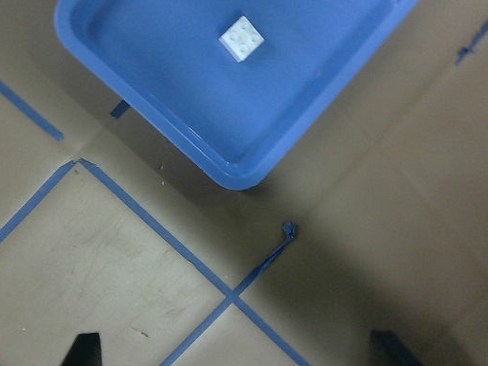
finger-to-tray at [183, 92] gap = 0.351 m
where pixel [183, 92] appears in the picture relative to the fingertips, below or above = above
